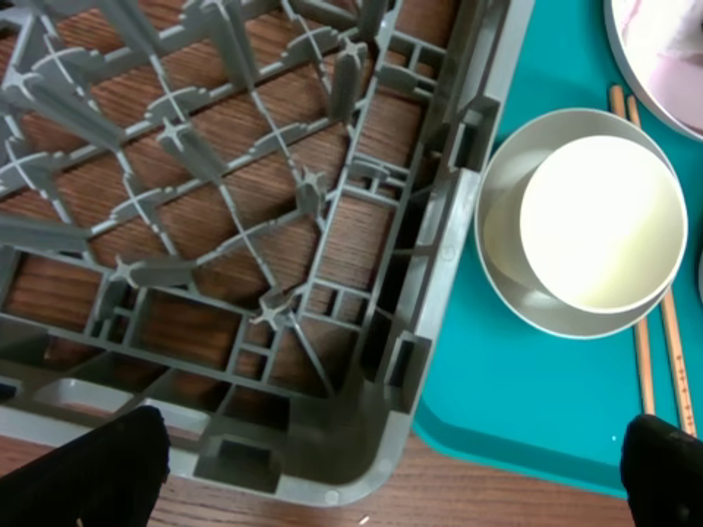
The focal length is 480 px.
[INFO] lens-to-white bowl at pixel x=593, y=220 distance: 0.197 meters.
[INFO] closer: the surface at x=217, y=123 or the surface at x=57, y=233: The surface at x=57, y=233.
[INFO] the surface at x=412, y=376 or the surface at x=172, y=117 in front: The surface at x=412, y=376.
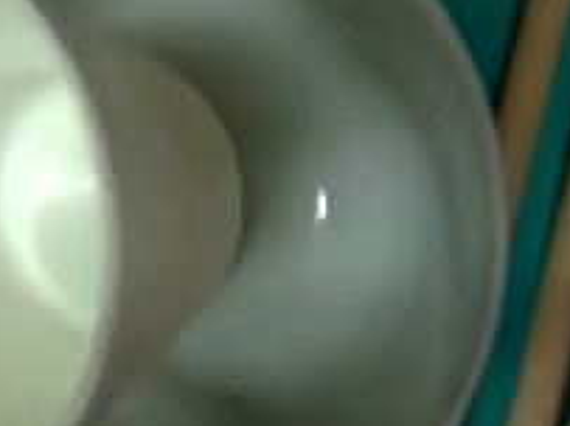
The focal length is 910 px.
[INFO] lens-to-surface at x=240, y=116 distance: 0.178 meters.
